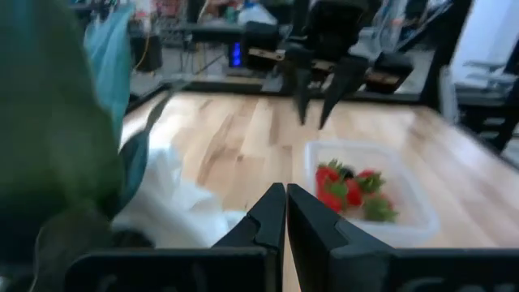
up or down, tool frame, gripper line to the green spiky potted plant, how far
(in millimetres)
6 mm up.

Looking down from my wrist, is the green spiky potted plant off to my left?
Yes.

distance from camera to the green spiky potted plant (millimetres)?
109 mm.

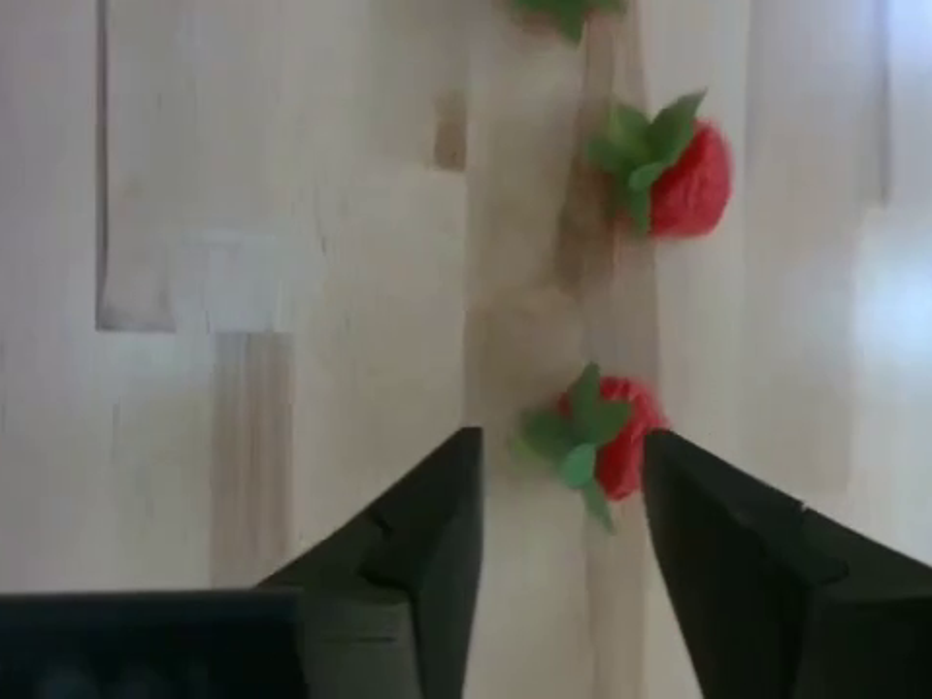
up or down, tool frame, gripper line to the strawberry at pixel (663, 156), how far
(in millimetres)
45 mm up.

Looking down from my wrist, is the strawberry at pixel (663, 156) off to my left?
No.

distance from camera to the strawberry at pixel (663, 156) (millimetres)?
156 mm.

